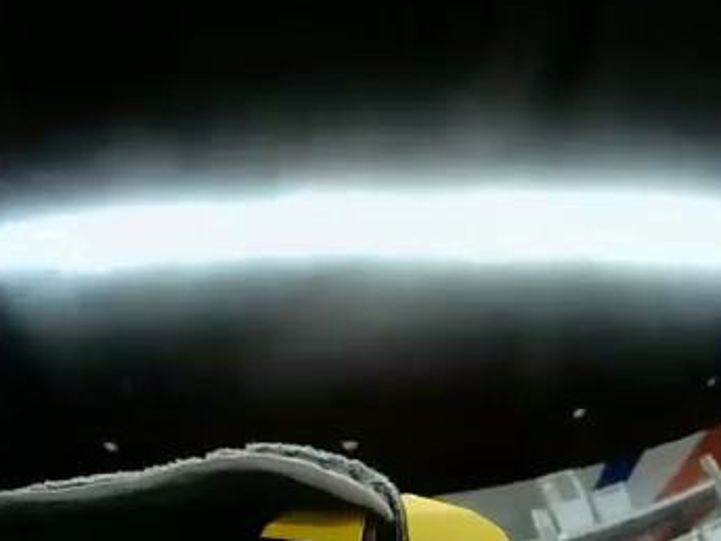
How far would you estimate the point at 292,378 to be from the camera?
231.0 centimetres

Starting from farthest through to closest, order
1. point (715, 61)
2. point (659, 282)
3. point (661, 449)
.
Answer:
point (661, 449)
point (659, 282)
point (715, 61)

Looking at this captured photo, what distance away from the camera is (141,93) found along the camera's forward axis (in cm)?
153.7

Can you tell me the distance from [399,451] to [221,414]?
1149mm

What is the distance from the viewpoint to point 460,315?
224.7 cm

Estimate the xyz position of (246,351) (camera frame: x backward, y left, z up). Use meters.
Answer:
(-2.201, 0.587, -0.410)

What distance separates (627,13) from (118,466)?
13.010 ft

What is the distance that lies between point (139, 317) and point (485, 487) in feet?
8.849

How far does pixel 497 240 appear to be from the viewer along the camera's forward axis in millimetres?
1792

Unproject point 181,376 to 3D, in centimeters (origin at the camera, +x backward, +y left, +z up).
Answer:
(-223.0, 97.8, -56.6)

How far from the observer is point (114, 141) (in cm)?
161.2

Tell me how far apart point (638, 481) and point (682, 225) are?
2.397 meters

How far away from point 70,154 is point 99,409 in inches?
61.04

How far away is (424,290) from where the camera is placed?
2.155 meters

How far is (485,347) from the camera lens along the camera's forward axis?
236.2cm

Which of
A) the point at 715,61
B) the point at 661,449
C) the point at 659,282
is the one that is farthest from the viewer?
the point at 661,449

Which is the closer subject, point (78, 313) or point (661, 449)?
point (78, 313)

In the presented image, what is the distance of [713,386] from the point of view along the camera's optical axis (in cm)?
294.9

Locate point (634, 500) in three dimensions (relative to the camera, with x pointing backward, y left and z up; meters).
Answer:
(-2.779, -2.247, -1.862)

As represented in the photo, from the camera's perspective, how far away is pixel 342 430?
253.2cm

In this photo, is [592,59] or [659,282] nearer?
[592,59]

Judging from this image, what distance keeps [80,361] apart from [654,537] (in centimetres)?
421.5

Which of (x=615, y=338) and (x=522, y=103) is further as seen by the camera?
(x=615, y=338)
